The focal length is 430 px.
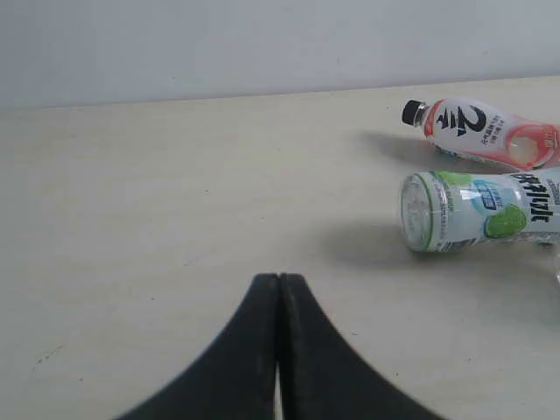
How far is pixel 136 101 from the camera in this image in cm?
64.4

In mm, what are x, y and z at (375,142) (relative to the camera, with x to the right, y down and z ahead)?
(124, -62, 550)

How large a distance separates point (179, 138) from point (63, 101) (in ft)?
0.67

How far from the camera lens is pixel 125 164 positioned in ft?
1.65

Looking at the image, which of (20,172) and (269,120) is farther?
(269,120)

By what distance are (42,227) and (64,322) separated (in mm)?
126

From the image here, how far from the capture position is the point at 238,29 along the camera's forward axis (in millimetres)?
610

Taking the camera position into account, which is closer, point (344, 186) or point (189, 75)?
point (344, 186)

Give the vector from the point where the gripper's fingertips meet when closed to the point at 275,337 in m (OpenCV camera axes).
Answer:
(-0.003, 0.000, -0.025)

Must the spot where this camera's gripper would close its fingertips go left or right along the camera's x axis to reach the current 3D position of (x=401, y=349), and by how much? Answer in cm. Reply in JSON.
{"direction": "right", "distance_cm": 8.4}

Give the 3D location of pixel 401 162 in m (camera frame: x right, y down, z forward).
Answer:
(0.144, -0.033, 0.510)

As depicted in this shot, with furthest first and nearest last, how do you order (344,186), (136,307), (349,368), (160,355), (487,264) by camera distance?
1. (344,186)
2. (487,264)
3. (136,307)
4. (160,355)
5. (349,368)

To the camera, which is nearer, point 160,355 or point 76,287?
point 160,355

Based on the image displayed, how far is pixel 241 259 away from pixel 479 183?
7.95 inches

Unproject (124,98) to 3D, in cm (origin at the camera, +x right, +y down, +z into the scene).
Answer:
(-22.8, -13.6, 63.9)

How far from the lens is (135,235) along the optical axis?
1.314ft

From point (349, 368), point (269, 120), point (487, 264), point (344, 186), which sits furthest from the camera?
point (269, 120)

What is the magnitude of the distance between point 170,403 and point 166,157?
47.3cm

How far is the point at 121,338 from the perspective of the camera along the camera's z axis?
31.1 centimetres

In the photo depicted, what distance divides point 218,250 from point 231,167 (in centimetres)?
14.0

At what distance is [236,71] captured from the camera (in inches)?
25.47

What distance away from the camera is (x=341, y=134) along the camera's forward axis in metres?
0.57

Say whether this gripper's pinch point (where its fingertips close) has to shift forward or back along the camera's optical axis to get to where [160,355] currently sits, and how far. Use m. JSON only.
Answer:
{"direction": "forward", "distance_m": 0.180}

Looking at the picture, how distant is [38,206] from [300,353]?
17.04 inches

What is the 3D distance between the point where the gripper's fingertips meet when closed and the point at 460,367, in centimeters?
23.0

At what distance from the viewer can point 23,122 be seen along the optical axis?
0.59 m

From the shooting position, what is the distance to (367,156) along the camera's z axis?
52.1 centimetres
